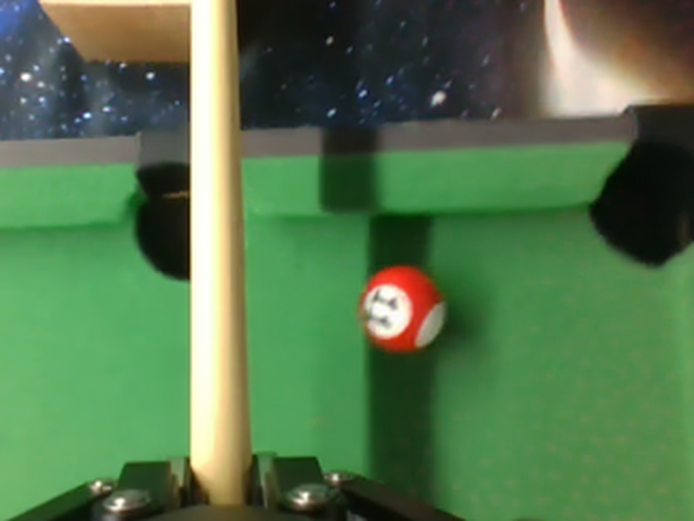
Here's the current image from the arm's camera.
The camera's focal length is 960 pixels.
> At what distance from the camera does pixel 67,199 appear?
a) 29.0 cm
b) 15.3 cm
a) 29.0 cm
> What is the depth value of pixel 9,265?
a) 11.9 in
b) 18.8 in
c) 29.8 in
a) 11.9 in
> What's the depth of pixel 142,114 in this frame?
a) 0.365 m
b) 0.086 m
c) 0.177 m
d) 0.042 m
a) 0.365 m
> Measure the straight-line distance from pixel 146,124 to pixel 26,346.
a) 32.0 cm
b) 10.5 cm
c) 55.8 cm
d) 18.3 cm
b) 10.5 cm
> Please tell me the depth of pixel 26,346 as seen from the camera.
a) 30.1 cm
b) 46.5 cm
a) 30.1 cm
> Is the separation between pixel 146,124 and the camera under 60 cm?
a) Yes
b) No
a) Yes
